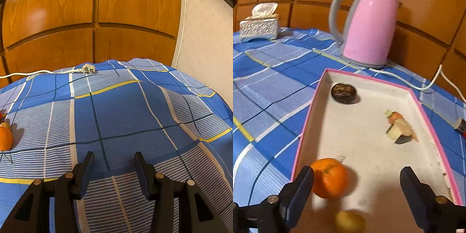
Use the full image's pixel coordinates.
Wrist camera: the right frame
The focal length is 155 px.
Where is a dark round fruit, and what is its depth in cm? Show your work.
Pixel: (343, 93)
Edge pixels: (330, 91), (357, 95)
Apparent span = √((357 − 330)² + (95 − 91)²) = 27 px
Real span ≈ 4.4 cm
Depth = focal length × real span ÷ apparent span = 155 × 4.4 ÷ 27 = 25.3 cm
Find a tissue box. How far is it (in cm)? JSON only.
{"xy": [259, 25], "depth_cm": 39.5}
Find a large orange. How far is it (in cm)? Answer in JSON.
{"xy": [329, 177], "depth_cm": 12.2}
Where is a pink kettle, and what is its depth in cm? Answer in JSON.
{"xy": [367, 27], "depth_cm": 32.5}
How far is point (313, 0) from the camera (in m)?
0.50
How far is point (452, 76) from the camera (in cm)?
45.9
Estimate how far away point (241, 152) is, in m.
0.15
